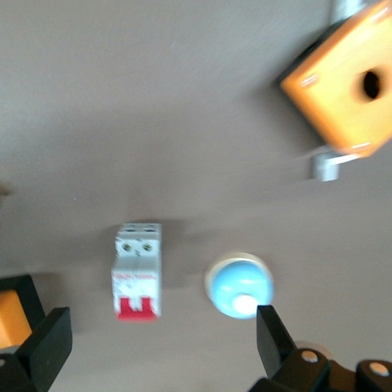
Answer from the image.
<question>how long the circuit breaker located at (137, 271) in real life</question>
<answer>About 0.086 meters, I think.</answer>
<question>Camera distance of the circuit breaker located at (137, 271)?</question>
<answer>That's 0.252 meters.</answer>
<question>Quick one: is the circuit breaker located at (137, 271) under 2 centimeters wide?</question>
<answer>no</answer>
